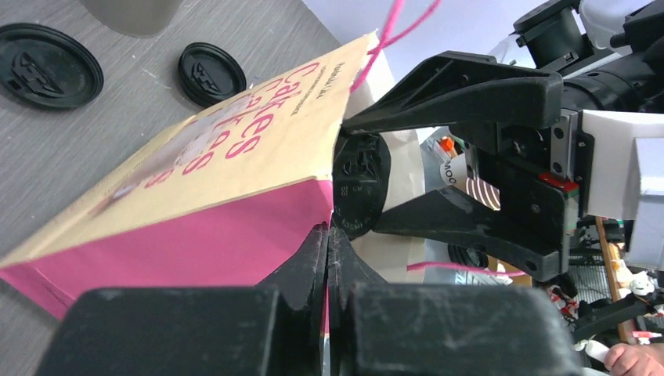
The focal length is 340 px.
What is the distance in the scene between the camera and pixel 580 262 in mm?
2999

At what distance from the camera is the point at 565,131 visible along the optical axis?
6.50 inches

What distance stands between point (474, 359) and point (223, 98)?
484 millimetres

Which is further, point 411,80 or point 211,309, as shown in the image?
point 411,80

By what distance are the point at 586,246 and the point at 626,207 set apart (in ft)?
11.583

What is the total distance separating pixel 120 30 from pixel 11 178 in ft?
0.700

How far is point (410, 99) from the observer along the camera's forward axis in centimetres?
20.6

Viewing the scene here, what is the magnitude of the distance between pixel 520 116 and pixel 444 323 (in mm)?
155

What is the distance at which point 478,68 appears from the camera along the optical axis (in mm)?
183

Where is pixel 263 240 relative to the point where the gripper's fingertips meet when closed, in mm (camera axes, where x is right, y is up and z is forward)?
(-29, -5, 7)

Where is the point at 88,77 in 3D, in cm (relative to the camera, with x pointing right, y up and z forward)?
(-27.1, 12.6, 37.2)

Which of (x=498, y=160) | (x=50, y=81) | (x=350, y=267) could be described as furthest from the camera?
(x=50, y=81)

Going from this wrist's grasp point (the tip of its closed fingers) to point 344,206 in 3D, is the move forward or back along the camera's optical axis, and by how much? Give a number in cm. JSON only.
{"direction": "forward", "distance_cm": 8.0}

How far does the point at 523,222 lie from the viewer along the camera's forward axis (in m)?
0.209

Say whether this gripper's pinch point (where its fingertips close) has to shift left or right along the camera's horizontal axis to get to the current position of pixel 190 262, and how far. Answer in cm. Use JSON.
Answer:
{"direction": "left", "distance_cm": 7.1}

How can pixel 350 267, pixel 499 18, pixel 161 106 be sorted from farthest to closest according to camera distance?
pixel 499 18, pixel 161 106, pixel 350 267

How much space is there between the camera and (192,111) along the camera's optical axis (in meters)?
0.452

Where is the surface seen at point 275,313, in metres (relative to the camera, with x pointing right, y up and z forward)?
(-0.006, -0.013, 0.036)

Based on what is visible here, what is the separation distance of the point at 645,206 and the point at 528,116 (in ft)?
0.186

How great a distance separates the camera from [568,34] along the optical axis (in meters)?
0.414

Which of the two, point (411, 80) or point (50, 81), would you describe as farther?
point (50, 81)

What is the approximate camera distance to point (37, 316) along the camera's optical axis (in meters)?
0.297

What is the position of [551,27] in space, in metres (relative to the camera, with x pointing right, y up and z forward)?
(0.274, 0.203, 0.418)

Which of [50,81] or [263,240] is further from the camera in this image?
[50,81]

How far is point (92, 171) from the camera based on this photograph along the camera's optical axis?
1.167ft

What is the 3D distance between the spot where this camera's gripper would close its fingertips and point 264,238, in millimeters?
30

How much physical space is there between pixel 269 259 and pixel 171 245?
0.175 feet
